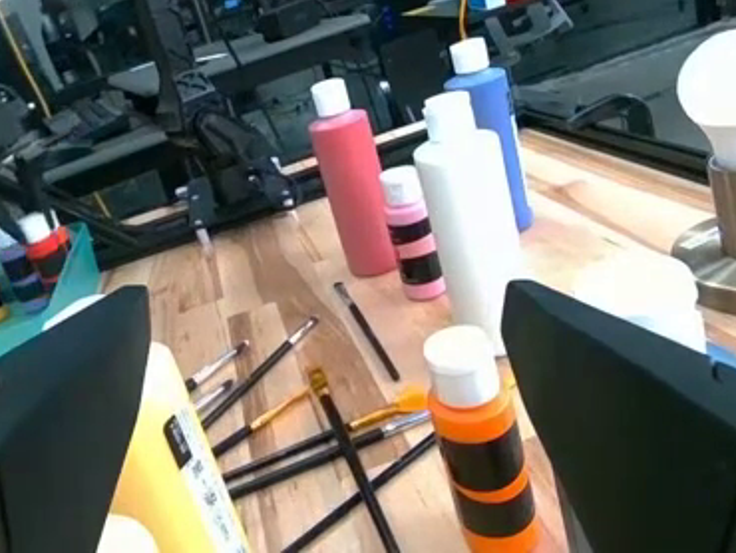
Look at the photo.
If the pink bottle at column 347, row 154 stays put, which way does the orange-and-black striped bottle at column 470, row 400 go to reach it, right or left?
left

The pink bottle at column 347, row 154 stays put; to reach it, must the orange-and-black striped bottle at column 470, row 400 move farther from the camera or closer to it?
farther

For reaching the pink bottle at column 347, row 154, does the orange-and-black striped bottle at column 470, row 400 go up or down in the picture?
up

